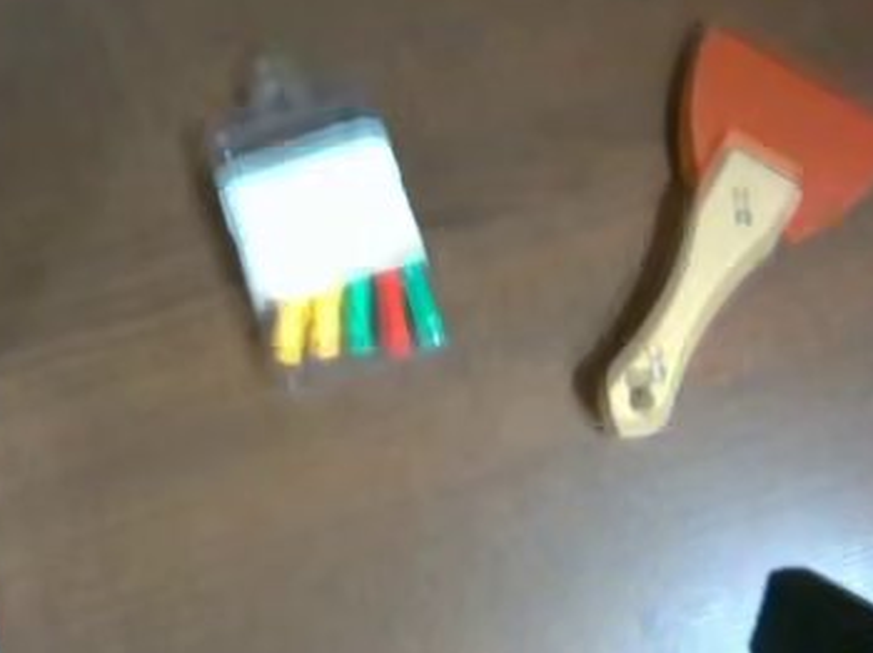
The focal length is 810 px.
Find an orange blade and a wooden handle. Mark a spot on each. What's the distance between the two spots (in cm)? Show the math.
Orange blade: pixel (754, 100), depth: about 34.8 cm
Wooden handle: pixel (749, 195), depth: about 33.3 cm
Gap across the image: about 4.4 cm
Depth gap = 34.8 - 33.3 = 1.5 cm
Straight-line distance = sqrt(gap across the image^2 + depth gap^2) = sqrt(4.4^2 + 1.5^2) = 4.6 cm
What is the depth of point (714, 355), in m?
0.34
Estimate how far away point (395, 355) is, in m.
0.34
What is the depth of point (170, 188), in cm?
34.8
